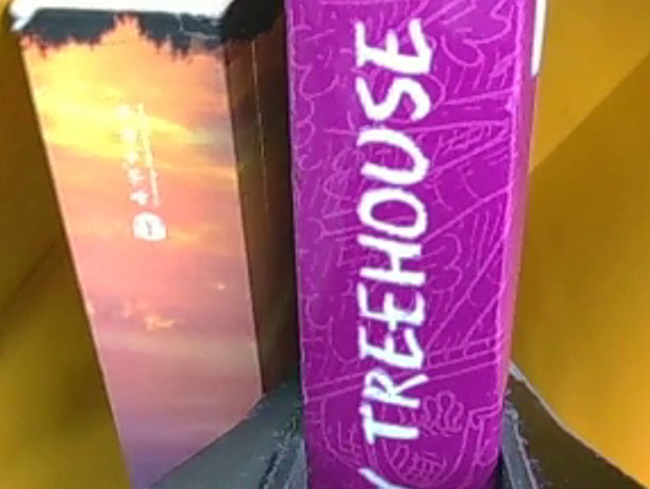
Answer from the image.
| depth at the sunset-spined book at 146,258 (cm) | 11.5 |
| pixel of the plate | Not in the image |
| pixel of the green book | No green book visible |
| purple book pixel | 407,167 |
